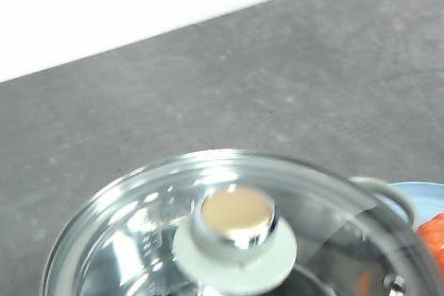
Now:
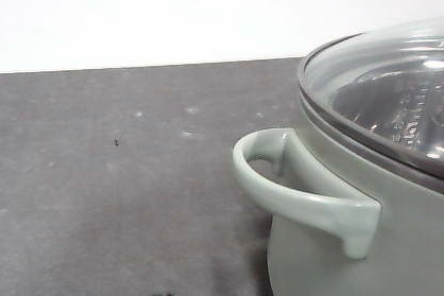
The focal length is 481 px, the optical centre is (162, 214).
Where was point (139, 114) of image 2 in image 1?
out of view
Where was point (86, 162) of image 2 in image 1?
out of view
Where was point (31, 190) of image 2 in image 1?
out of view
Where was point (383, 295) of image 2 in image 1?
out of view
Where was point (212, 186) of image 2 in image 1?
[22, 279]
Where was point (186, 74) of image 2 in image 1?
out of view
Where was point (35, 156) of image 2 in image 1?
out of view
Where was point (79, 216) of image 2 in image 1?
out of view
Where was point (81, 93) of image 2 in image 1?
out of view
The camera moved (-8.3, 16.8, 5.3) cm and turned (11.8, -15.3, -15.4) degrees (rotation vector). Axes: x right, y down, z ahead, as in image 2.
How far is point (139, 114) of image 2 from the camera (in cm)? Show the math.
In image 1: out of view, so can't triangulate
Estimated depth ≈ 58.8 cm
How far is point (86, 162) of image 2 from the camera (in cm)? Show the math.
In image 1: out of view, so can't triangulate
Estimated depth ≈ 48.1 cm
